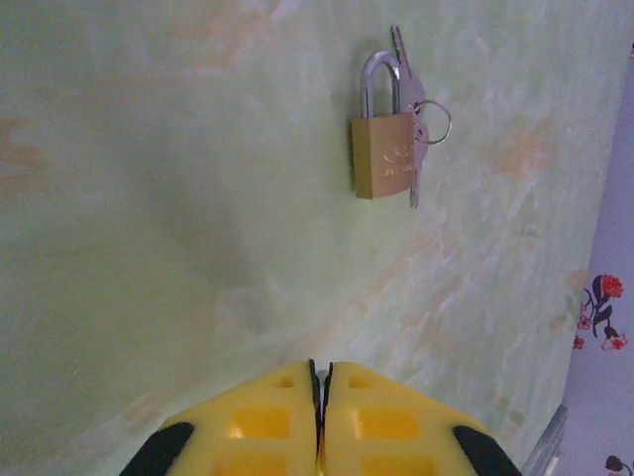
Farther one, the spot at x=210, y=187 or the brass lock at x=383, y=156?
the brass lock at x=383, y=156
